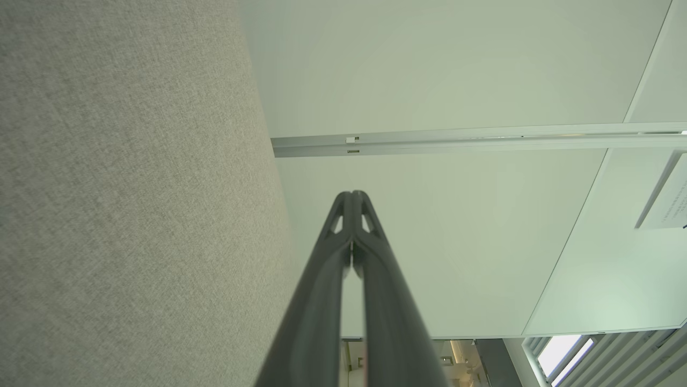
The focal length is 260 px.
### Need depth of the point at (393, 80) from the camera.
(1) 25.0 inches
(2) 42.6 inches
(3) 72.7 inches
1

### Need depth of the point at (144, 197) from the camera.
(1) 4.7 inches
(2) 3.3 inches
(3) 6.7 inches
3

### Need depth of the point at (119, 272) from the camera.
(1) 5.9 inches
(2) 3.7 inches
1

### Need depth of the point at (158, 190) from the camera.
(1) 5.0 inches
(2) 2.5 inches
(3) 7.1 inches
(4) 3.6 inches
3

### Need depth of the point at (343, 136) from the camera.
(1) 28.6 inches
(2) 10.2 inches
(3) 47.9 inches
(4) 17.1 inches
1

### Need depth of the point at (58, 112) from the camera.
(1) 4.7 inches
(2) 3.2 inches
1

